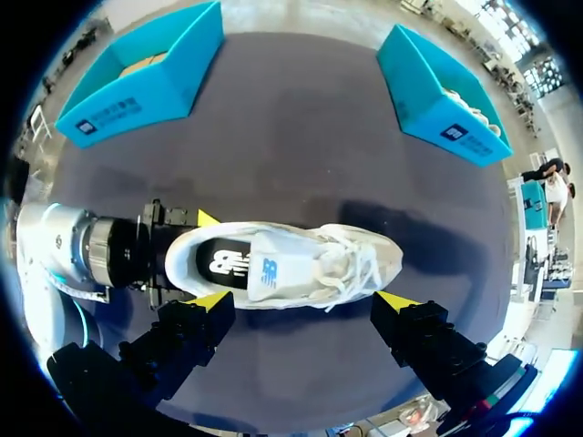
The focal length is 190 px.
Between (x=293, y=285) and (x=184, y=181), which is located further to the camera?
(x=184, y=181)

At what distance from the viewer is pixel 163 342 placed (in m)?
0.049

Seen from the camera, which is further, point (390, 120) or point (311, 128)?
point (390, 120)

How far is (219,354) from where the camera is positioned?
227mm

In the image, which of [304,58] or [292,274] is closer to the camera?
[292,274]

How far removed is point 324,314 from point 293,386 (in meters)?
0.151

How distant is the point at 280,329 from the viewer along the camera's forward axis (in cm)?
24.9

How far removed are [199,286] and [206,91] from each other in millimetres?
344

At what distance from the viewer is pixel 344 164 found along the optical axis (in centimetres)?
29.5

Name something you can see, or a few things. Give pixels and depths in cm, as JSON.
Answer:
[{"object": "sneaker", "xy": [291, 263], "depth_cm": 16.7}]

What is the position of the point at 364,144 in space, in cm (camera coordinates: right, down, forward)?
(10.7, -14.1, 30.7)

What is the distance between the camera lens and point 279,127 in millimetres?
283

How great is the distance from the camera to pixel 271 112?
284 millimetres

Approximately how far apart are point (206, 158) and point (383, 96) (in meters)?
0.386

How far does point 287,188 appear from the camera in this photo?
0.275 m

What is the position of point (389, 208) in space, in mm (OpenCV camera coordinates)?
(144, -27, 302)

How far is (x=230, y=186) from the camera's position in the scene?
0.854ft

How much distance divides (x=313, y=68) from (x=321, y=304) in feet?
1.426
